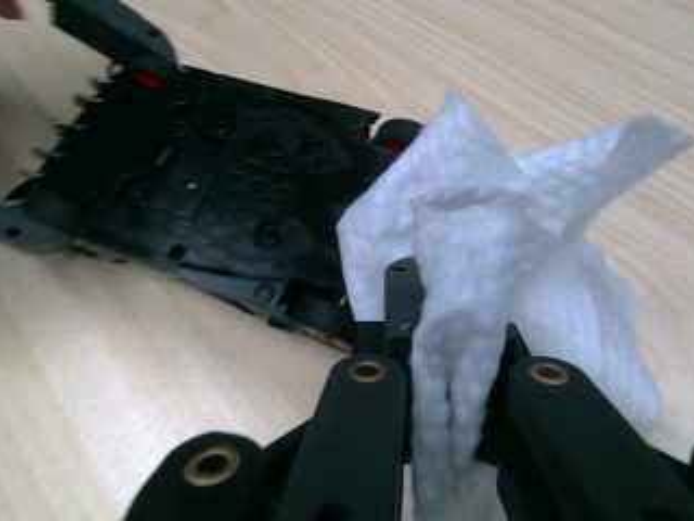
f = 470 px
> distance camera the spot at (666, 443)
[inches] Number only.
4.2
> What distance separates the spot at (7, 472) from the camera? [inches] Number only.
5.3
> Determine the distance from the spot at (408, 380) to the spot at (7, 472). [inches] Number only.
4.8
